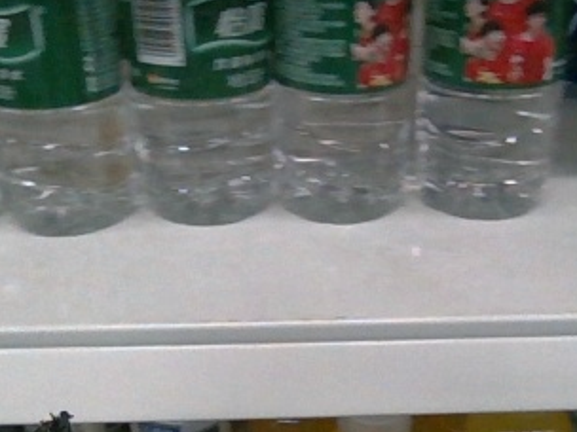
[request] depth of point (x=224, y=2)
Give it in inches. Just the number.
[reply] 12.4
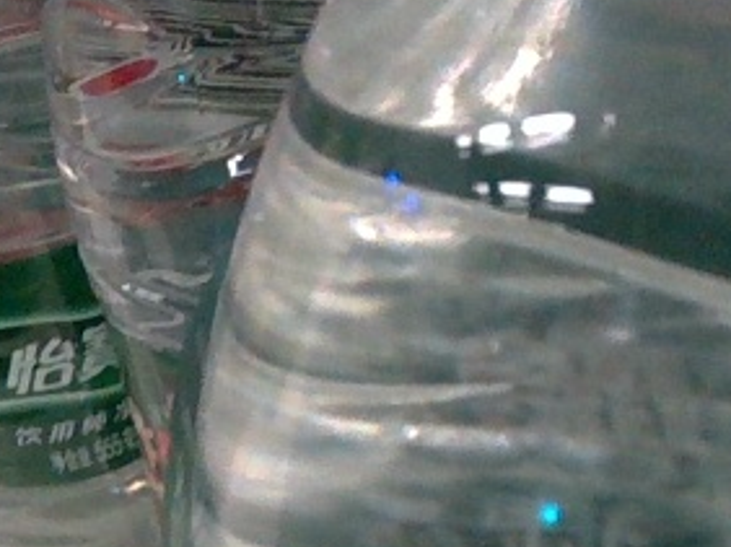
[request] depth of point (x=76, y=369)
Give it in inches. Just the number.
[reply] 7.4
